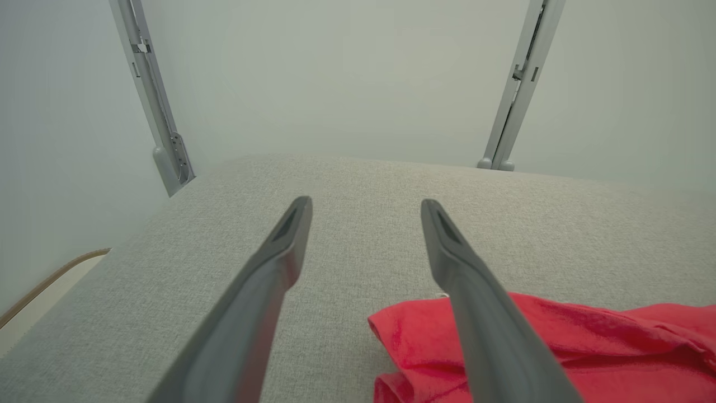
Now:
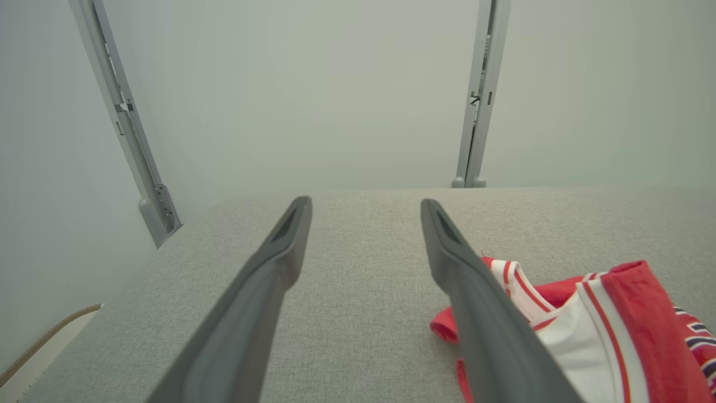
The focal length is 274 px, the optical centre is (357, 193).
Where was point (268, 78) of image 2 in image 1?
[294, 28]
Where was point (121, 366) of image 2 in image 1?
[118, 324]
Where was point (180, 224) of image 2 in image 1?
[193, 175]
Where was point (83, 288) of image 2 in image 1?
[93, 231]
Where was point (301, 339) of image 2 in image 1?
[314, 317]
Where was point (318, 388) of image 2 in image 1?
[330, 374]
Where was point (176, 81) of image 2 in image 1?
[196, 22]
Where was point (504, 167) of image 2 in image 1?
[537, 153]
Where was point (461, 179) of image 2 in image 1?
[488, 160]
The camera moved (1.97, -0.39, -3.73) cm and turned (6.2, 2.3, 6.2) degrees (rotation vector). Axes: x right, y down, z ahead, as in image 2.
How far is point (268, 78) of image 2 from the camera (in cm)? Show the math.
In image 1: (294, 28)
Lens distortion: small
Corrected for the turn = (294, 28) rotated by (-6.2, -2.3, -6.2) degrees = (271, 72)
Shift in y = 72 - 78 = -6 px, too small to triangulate
Depth by eye ≈ 74.6 cm
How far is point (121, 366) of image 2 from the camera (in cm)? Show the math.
In image 1: (118, 324)
Lens distortion: too large to triangulate
Depth by eye ≈ 23.5 cm
